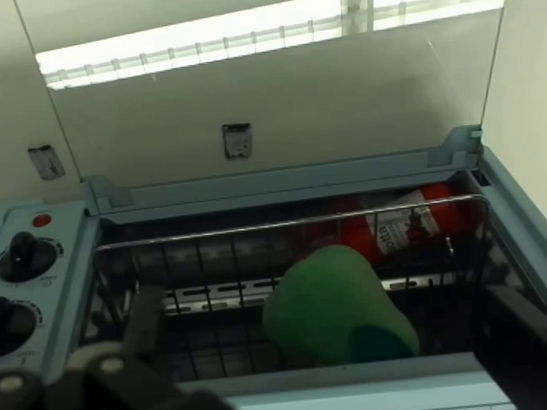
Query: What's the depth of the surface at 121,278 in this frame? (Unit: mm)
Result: 376 mm
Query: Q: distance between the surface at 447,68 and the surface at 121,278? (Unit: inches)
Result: 10.0 in
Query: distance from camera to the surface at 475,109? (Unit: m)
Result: 0.415 m
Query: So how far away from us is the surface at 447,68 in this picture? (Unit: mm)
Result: 393 mm
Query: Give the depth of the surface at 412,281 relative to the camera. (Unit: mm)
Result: 410 mm
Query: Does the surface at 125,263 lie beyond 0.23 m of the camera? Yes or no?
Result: Yes
